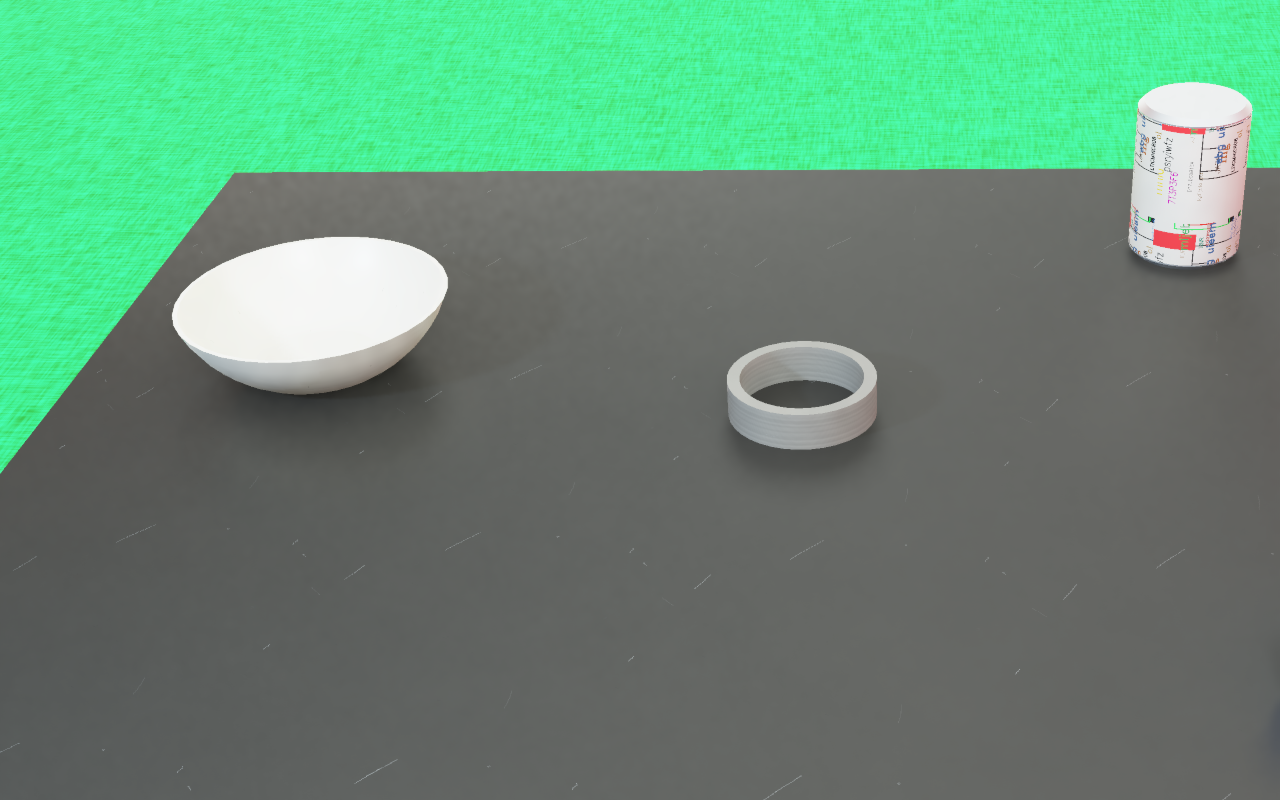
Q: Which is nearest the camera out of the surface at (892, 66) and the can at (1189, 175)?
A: can at (1189, 175)
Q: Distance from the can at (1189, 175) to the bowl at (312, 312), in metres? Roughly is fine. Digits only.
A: 0.6
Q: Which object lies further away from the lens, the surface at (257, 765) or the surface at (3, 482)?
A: surface at (3, 482)
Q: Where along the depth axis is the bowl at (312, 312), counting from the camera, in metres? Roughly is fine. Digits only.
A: 1.3
